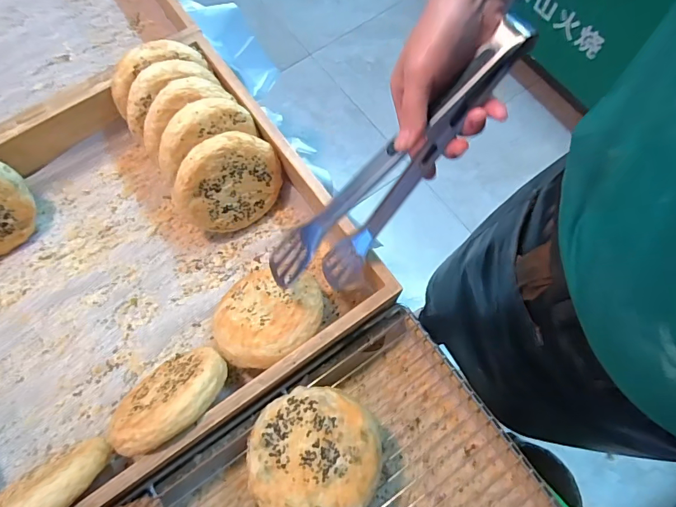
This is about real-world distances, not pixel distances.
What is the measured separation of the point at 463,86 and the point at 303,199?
268mm

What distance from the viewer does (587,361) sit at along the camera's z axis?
1.193 feet

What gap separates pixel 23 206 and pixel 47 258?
0.216 feet

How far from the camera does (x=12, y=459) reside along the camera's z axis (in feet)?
1.464

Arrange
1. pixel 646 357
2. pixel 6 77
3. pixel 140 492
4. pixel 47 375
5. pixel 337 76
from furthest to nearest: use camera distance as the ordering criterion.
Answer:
pixel 337 76, pixel 6 77, pixel 47 375, pixel 140 492, pixel 646 357

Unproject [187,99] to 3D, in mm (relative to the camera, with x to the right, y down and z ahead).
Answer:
(-164, -168, 464)

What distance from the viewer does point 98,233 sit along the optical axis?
1.737 feet

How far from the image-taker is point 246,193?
488 mm

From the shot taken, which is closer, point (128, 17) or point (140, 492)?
point (140, 492)

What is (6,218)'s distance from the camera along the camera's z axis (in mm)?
493

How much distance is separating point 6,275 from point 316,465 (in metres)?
0.437

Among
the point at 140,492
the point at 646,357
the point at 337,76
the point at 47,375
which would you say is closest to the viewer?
the point at 646,357

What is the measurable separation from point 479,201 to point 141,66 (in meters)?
1.393

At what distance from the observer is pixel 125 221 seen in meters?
0.534

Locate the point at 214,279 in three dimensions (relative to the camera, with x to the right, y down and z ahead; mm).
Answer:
(-146, 31, 504)

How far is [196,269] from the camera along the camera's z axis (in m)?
0.511

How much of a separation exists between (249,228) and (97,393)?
248 millimetres

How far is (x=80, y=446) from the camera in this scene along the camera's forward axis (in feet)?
1.318

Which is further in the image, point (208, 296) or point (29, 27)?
point (29, 27)

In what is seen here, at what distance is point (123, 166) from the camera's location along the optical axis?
563mm

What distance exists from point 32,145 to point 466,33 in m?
0.517

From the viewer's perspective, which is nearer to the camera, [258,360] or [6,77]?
[258,360]

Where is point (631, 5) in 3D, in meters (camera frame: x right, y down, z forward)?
(0.815, -0.689, 1.184)
